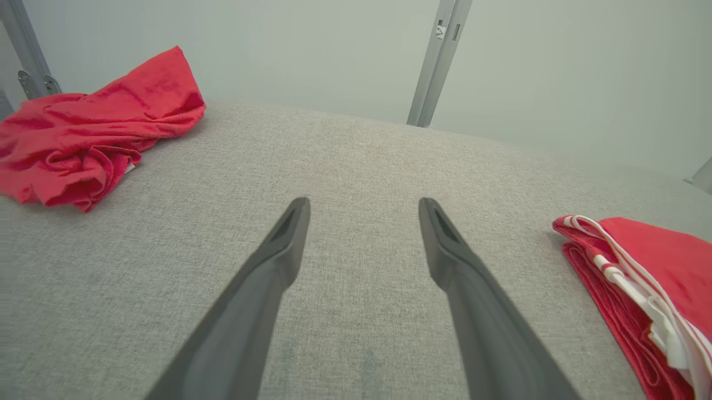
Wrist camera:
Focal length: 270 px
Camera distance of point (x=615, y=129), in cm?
It's 75.6 centimetres away.

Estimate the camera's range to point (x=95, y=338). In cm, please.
Looks like 14.0 centimetres.

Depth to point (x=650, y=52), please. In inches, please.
Around 24.9 inches.

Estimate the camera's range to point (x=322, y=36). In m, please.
Roughly 0.632 metres.

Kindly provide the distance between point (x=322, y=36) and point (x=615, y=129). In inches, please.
Approximately 34.0 inches.

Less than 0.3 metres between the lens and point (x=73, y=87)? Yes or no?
No.

